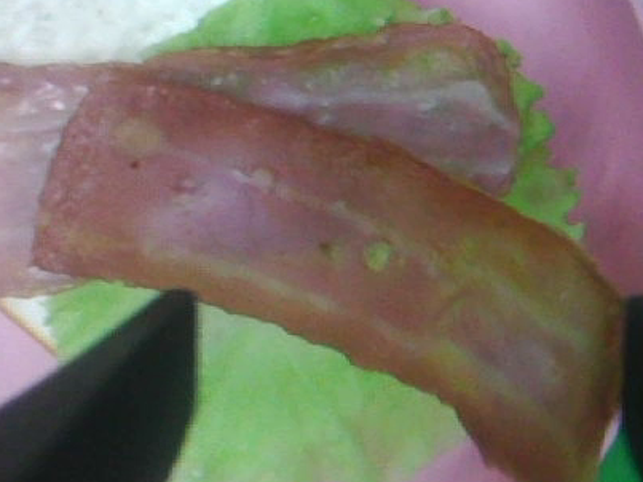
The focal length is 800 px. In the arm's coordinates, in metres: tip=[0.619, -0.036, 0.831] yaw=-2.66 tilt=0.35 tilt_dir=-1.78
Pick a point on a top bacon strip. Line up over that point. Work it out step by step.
Top bacon strip: at (337, 254)
Going straight down, the gripper lands at: (416, 351)
Gap right in the picture: about -0.010 m
Gap up in the picture: about 0.015 m
Picture right, in the arm's axes = (cos(yaw), sin(yaw)) = (cos(-2.66), sin(-2.66)) = (-0.886, -0.463)
Picture up, in the arm's axes = (-sin(yaw), cos(yaw)) = (0.463, -0.886)
Move = gap right * picture right + gap up * picture up = -0.010 * (-0.886, -0.463) + 0.015 * (0.463, -0.886) = (0.016, -0.009) m
New position = tip + move = (0.619, -0.036) + (0.016, -0.009) = (0.635, -0.045) m
Length of the move = sqrt(0.016^2 + (-0.009)^2) = 0.018 m
Lined up to begin with (within 0.02 m)? 0.018 < 0.02, so yes
